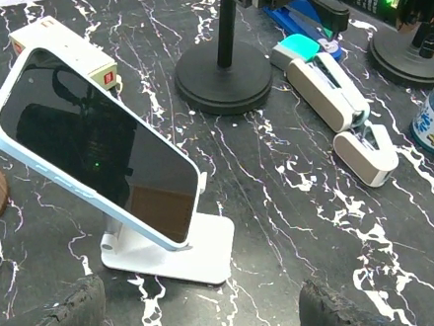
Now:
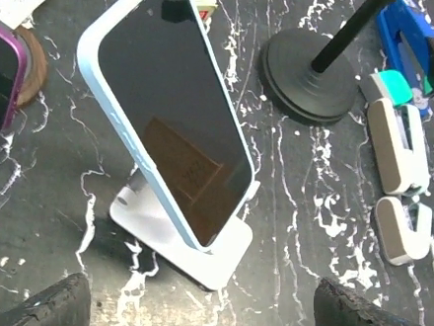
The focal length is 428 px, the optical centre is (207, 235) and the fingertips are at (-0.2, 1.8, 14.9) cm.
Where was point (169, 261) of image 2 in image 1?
[171, 277]
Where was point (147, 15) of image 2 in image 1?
[31, 84]
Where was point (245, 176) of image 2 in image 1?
[193, 177]
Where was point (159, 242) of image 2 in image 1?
[155, 266]
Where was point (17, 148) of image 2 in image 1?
[8, 249]
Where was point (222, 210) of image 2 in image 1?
[182, 207]
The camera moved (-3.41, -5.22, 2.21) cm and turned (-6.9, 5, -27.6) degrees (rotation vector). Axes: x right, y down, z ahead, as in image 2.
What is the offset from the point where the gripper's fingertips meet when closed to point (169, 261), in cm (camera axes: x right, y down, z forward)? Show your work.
Match in image 1: (171, 277)
Lens distortion: small
With the camera's turn undone = (171, 277) rotated by (6.9, -5, 27.6) degrees = (131, 197)
Disparity in y = 197 - 261 = -64 px
Pixels from centre = 197 - 235 = -38 px
Depth = (focal length * move down - pixels from centre * move ahead) / disparity = (428 * (-5.22) - (-38) * 2.21) / (-64) = (-2234.16 - (-83.98)) / (-64) = -2150.18 / (-64) = 33.6 cm
Right of the camera = (x - centre x) * depth / focal length = (169 - 207) * 33.6 / 428 = -3.0 cm
Down from the camera = (y - centre y) * depth / focal length = (261 - 235) * 33.6 / 428 = 2.0 cm
Offset = (right, down, depth) - fingertips = (-3.0, 2.0, 33.6) - (-0.2, 1.8, 14.9) = (-2.8, 0.2, 18.7) cm
Between the fingers? no
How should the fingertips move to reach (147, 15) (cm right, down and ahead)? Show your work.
Match in image 1: (31, 84)
Lens distortion: small
With the camera's turn undone = (31, 84) rotated by (6.9, -5, 27.6) degrees = (88, -63)
Disparity in y = -63 - 15 = -78 px
Pixels from centre = -63 - 235 = -298 px
Depth = (focal length * move down - pixels from centre * move ahead) / disparity = (428 * (-5.22) - (-298) * 2.21) / (-78) = (-2234.16 - (-658.58)) / (-78) = -1575.58 / (-78) = 20.2 cm
Right of the camera = (x - centre x) * depth / focal length = (147 - 207) * 20.2 / 428 = -2.8 cm
Down from the camera = (y - centre y) * depth / focal length = (15 - 235) * 20.2 / 428 = -10.4 cm
Offset = (right, down, depth) - fingertips = (-2.8, -10.4, 20.2) - (-0.2, 1.8, 14.9) = (-2.6, -12.2, 5.3) cm
Between the fingers? no
